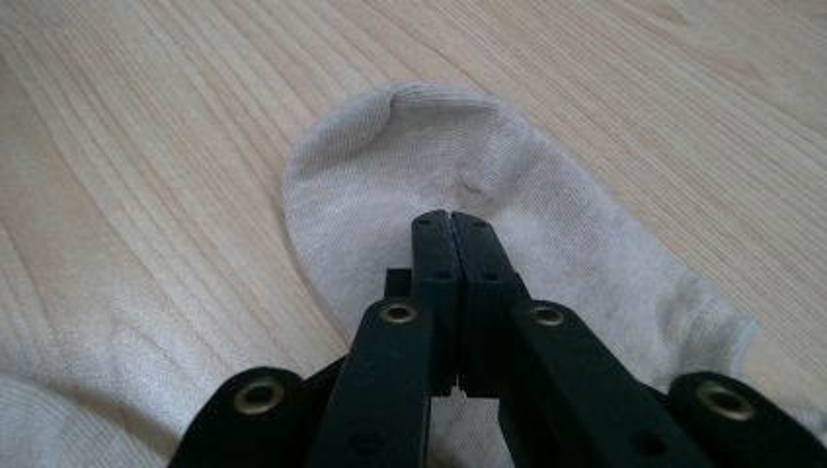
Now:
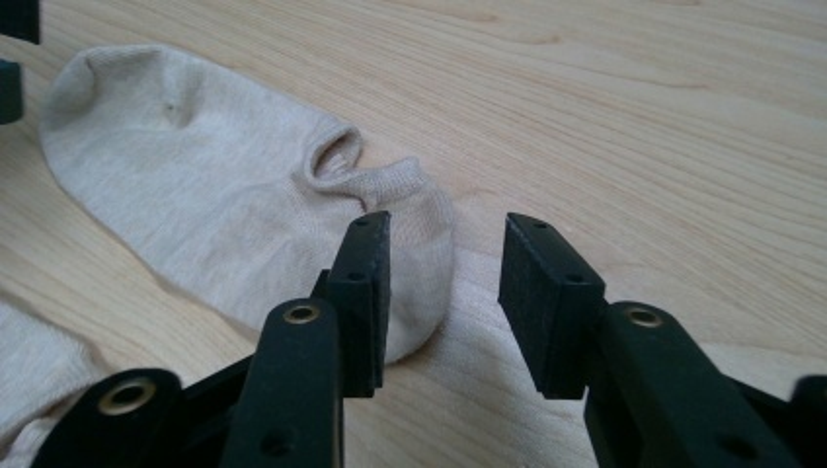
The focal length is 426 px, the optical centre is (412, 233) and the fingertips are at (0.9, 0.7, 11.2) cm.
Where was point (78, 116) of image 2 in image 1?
[338, 161]
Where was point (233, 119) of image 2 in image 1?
[556, 235]
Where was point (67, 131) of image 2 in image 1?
[318, 181]
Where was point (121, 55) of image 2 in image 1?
[441, 102]
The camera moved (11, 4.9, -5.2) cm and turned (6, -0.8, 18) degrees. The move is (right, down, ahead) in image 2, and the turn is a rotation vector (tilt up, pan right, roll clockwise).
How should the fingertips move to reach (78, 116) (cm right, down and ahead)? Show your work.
In image 1: (338, 161)
Lens distortion: small
Corrected for the turn = (338, 161) rotated by (-6, 0.8, -18) degrees = (333, 231)
Shift in x = 333 - 78 = 255 px
Pixels from centre = 333 - 412 = -79 px
Depth = (focal length * move right - pixels from centre * move ahead) / shift = (426 * 11 - (-79) * (-5.2)) / 255 = (4686 - 410.8) / 255 = 4275.2 / 255 = 16.8 cm
Right of the camera ≈ -13.3 cm
Down from the camera ≈ -4.7 cm
From the fingertips = (right, down, depth) - fingertips = (-13.3, -4.7, 16.8) - (0.9, 0.7, 11.2) = (-14.2, -5.4, 5.6) cm
Between the fingers? no
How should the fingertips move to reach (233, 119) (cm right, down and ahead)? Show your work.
In image 1: (556, 235)
Lens distortion: small
Corrected for the turn = (556, 235) rotated by (-6, 0.8, -18) degrees = (563, 233)
Shift in x = 563 - 233 = 330 px
Pixels from centre = 563 - 412 = 151 px
Depth = (focal length * move right - pixels from centre * move ahead) / shift = (426 * 11 - 151 * (-5.2)) / 330 = (4686 - (-785.2)) / 330 = 5471.2 / 330 = 16.6 cm
Right of the camera = (x - centre x) * depth / focal length = (233 - 412) * 16.6 / 426 = -7.0 cm
Down from the camera = (y - centre y) * depth / focal length = (119 - 233) * 16.6 / 426 = -4.4 cm
From the fingertips = (right, down, depth) - fingertips = (-7.0, -4.4, 16.6) - (0.9, 0.7, 11.2) = (-7.9, -5.1, 5.4) cm
Between the fingers? no
